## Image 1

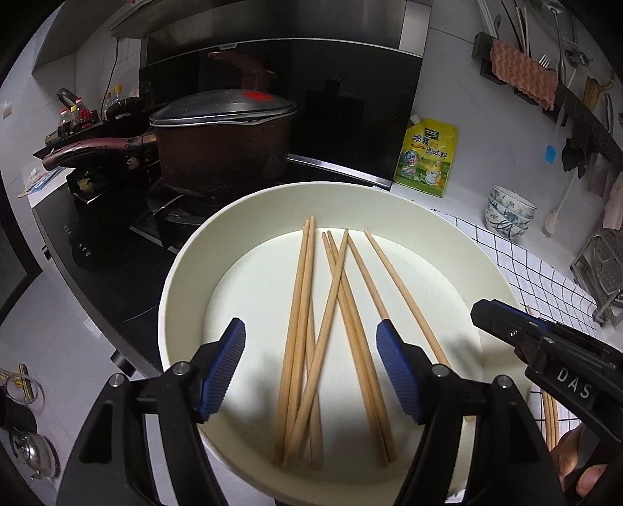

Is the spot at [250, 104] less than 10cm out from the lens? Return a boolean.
False
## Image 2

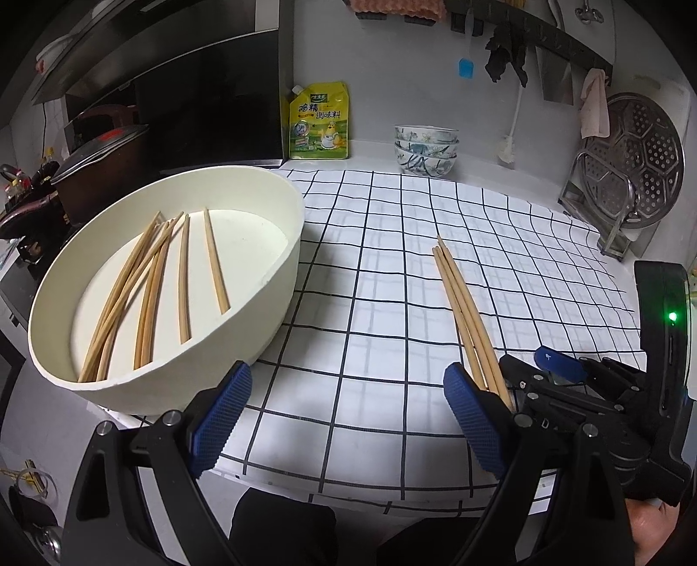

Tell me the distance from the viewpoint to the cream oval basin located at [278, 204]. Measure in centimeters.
25.4
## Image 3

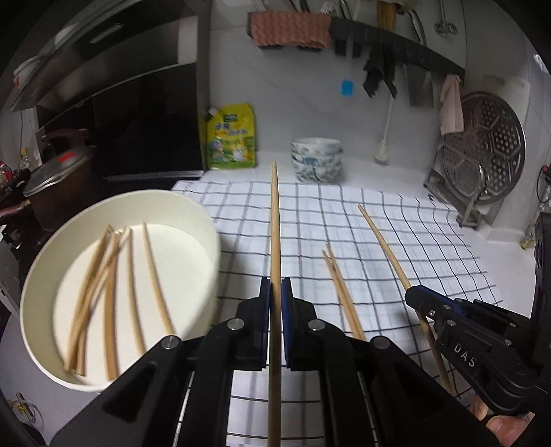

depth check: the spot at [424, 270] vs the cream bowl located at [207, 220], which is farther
spot at [424, 270]
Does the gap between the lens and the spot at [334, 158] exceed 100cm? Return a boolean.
False
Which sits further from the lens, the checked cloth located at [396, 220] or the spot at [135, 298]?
checked cloth located at [396, 220]
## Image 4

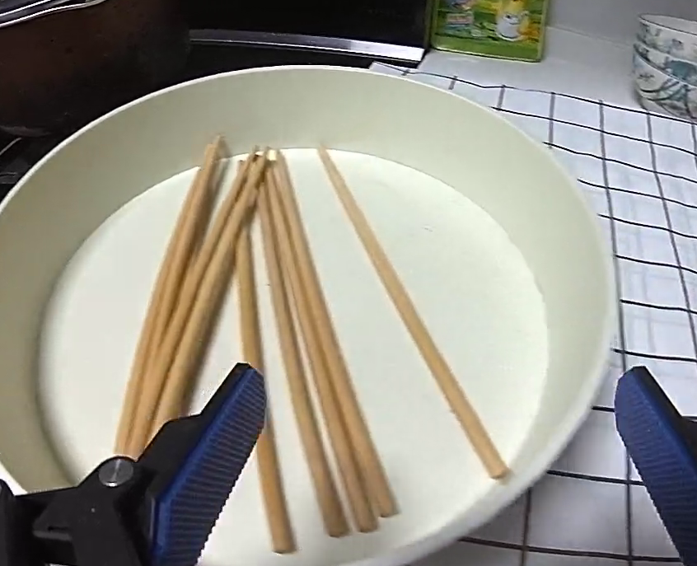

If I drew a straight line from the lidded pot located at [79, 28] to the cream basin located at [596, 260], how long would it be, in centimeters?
31.8
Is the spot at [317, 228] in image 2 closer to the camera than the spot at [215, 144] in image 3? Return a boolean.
True
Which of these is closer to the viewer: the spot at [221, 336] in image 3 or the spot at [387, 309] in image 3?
spot at [221, 336] in image 3
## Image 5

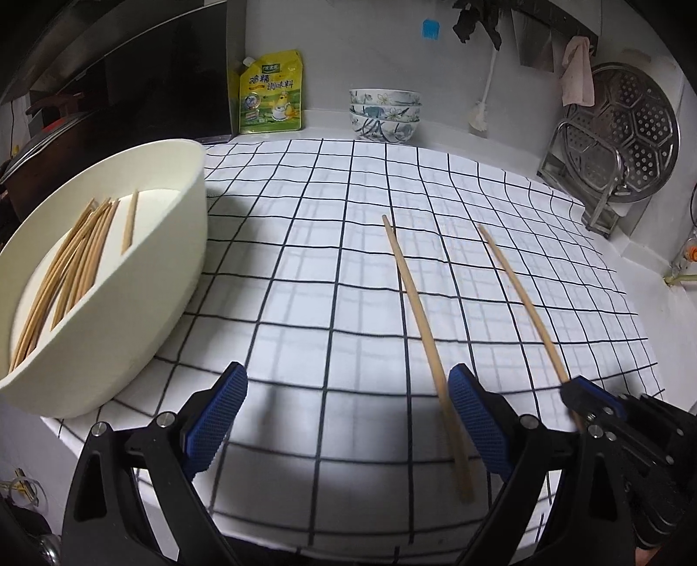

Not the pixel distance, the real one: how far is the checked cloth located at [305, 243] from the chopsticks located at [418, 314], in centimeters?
10.7
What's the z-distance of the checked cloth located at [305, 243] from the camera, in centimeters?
21.7
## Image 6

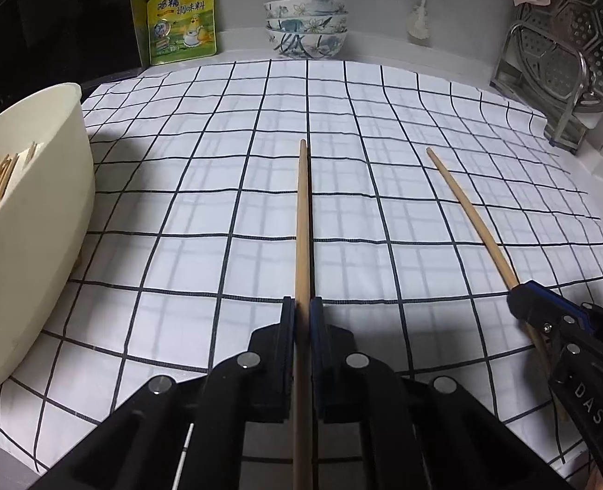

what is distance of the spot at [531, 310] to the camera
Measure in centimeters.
11.5
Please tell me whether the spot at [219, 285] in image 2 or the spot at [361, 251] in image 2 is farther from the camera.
spot at [361, 251] in image 2
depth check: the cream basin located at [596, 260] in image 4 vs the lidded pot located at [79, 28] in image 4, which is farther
lidded pot
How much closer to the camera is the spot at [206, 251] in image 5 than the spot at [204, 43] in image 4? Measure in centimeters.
36.3
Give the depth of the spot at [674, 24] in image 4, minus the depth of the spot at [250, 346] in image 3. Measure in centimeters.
32.7
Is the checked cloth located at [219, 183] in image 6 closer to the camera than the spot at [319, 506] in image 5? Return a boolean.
False
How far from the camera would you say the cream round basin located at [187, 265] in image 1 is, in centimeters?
15.4
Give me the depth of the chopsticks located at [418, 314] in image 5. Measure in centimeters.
17.7
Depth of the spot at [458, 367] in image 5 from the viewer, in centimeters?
10.4
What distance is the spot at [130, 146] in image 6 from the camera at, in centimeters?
21.8
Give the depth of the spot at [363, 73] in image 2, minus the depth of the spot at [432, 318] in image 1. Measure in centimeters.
20.0
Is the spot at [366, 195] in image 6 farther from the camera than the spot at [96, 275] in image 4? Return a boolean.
False
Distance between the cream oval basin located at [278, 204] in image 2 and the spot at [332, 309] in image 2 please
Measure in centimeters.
12.1
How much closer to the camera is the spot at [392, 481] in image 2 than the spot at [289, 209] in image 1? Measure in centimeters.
12.3
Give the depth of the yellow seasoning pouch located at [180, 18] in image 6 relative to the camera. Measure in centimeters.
33.6
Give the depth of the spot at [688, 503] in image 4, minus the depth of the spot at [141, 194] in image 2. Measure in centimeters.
-18.1
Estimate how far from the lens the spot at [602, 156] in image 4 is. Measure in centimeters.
36.5
